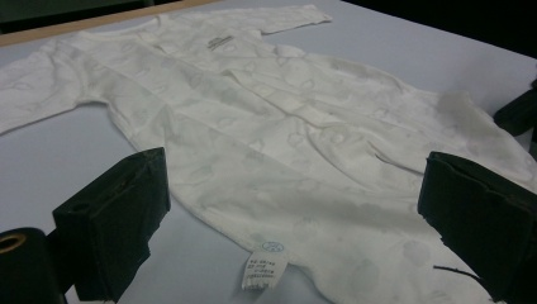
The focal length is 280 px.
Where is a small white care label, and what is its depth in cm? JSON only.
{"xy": [267, 262], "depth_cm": 15.8}
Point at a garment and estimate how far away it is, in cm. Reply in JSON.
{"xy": [299, 136], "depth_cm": 24.2}
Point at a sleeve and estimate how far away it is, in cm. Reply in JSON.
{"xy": [269, 20], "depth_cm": 44.2}
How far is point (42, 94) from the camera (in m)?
0.257
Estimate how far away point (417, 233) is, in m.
0.180
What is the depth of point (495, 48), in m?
0.432
